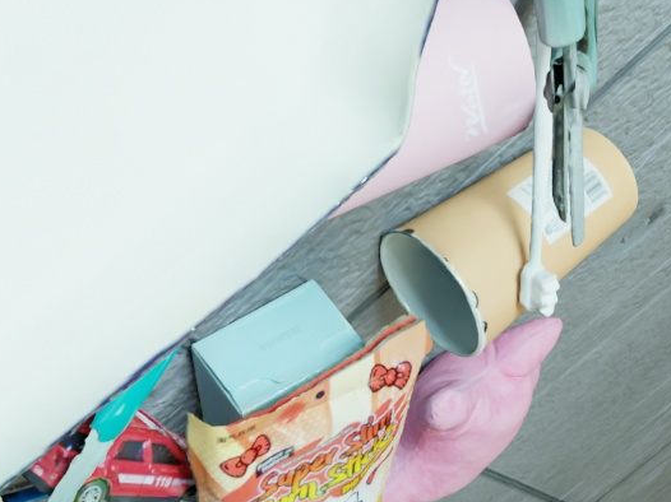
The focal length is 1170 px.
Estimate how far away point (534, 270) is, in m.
0.524
